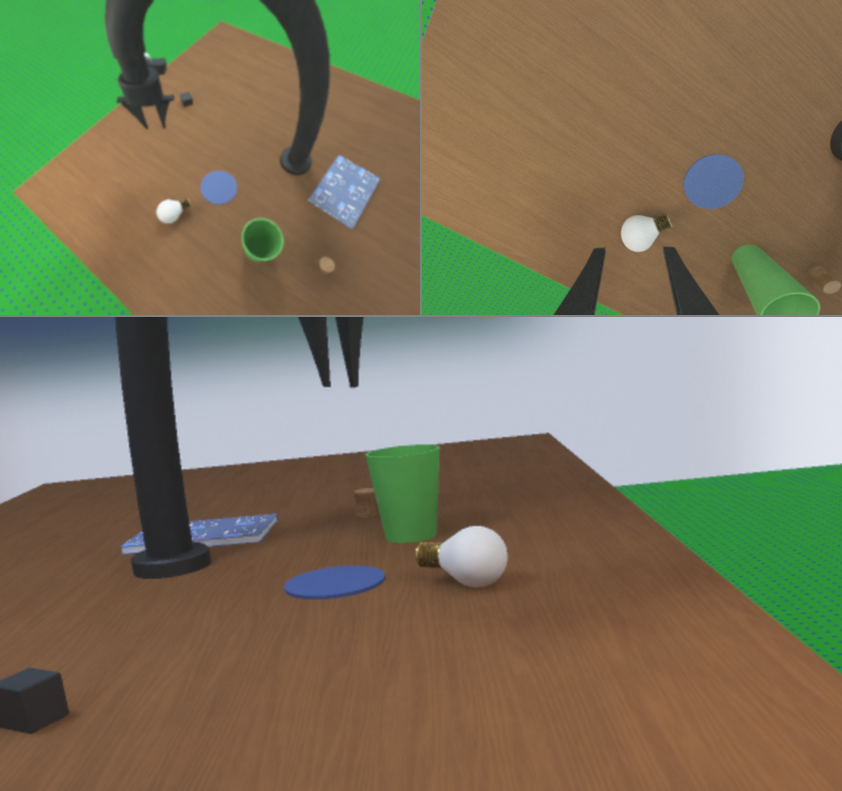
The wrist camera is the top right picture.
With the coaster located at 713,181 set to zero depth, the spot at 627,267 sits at 61 millimetres.
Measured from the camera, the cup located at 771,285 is 281 millimetres away.
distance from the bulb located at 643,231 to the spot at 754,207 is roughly 215 millimetres
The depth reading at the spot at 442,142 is 297 millimetres.
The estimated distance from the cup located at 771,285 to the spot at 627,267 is 246 millimetres.
